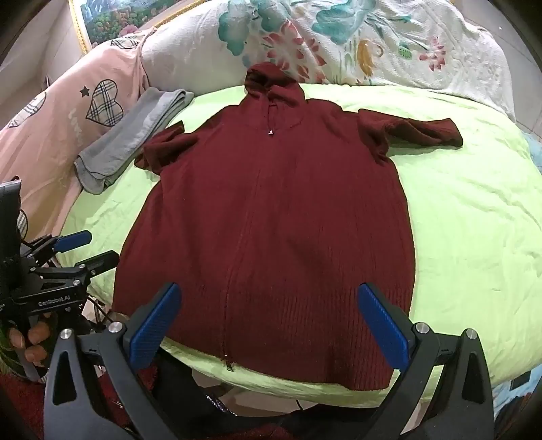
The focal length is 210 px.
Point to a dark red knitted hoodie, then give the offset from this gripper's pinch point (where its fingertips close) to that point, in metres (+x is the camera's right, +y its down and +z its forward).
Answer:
(271, 219), offset (0.003, -0.041, 0.152)

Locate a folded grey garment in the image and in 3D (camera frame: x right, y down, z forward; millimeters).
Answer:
(131, 138), at (-451, -279, 540)

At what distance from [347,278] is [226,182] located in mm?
252

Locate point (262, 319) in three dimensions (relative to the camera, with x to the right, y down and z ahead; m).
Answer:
(-0.006, 0.095, 0.191)

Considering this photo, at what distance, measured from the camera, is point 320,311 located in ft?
0.589

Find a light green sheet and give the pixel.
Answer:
(467, 219)

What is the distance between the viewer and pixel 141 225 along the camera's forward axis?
1.079 ft

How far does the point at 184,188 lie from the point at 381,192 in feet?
1.072

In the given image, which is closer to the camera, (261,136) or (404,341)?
(404,341)

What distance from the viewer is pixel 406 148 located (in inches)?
11.87

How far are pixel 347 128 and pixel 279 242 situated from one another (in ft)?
0.944

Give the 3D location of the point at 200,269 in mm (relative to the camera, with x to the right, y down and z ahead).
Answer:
(-86, 59, 250)

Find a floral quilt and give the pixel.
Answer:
(355, 44)

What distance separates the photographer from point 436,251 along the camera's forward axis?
0.183m

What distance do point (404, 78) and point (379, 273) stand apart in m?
0.630

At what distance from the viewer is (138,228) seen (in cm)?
32.6

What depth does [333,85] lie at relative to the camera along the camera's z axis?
0.509 m

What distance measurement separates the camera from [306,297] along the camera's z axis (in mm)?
194

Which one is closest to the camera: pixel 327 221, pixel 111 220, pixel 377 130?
pixel 327 221

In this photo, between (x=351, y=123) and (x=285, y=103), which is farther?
(x=285, y=103)

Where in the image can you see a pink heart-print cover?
(77, 111)

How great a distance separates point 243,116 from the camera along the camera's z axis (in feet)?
1.575
